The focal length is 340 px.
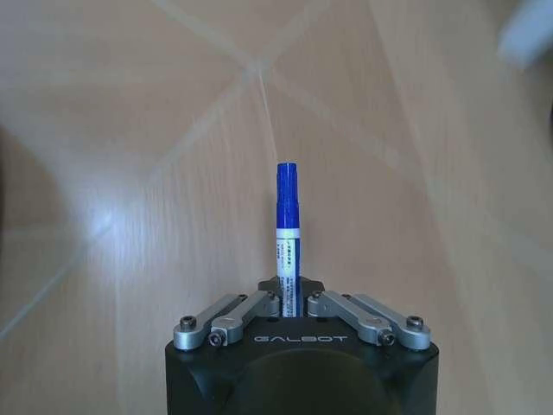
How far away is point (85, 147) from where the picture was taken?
267 millimetres

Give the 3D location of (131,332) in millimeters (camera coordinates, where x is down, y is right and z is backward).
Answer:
(87, -100, -238)

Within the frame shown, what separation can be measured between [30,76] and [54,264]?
16.1cm

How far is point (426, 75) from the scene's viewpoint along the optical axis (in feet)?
1.16

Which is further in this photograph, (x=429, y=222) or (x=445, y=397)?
(x=429, y=222)

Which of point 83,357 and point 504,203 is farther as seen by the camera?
point 504,203

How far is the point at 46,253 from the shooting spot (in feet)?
0.80

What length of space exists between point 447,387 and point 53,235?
327 millimetres

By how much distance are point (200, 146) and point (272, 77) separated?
9.8cm

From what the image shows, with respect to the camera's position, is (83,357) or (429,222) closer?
(83,357)

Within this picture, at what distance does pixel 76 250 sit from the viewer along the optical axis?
0.806 feet

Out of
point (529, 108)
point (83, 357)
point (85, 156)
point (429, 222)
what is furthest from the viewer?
point (529, 108)

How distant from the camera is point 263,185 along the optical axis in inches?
11.22

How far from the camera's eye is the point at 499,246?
1.017ft

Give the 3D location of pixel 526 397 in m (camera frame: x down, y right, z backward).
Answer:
(0.153, 0.208, -0.275)

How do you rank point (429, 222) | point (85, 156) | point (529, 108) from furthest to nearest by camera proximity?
point (529, 108) → point (429, 222) → point (85, 156)

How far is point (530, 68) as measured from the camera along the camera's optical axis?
1.242 feet

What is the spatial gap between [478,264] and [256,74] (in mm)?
266

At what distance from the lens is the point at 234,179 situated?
0.925 ft

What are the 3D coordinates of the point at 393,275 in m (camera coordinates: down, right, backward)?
(0.055, 0.102, -0.284)

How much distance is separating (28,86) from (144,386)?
9.97 inches

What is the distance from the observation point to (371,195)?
11.81 inches

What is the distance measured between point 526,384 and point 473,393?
1.95 inches
